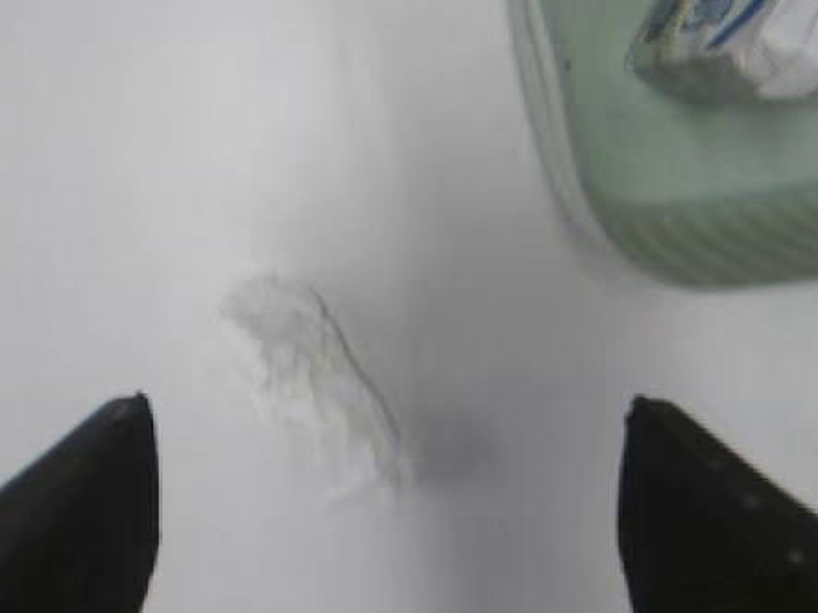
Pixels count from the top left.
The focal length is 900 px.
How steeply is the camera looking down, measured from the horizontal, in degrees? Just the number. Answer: 80
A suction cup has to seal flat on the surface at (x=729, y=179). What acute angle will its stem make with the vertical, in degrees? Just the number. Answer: 4
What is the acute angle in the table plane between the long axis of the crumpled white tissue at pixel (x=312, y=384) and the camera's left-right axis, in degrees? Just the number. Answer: 59
